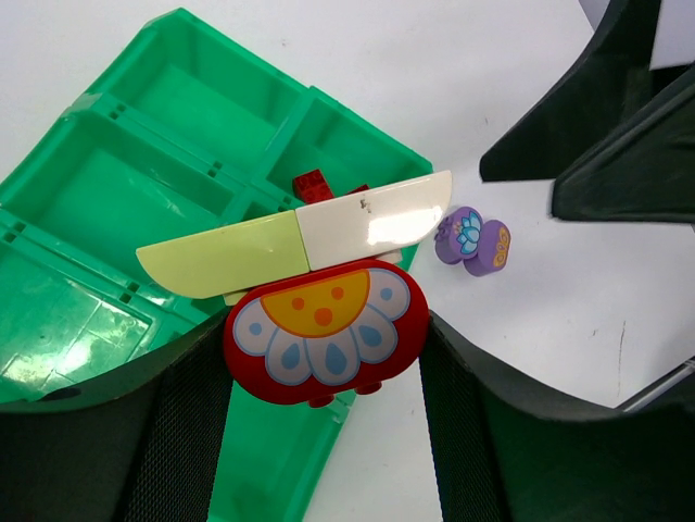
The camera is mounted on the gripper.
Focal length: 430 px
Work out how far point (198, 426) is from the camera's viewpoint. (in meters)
about 0.104m

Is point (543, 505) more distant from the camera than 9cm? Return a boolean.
false

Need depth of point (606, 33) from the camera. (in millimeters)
about 185mm

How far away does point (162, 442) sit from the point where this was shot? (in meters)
about 0.085m

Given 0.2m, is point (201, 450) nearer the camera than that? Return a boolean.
true

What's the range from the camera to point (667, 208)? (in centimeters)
about 12.0cm

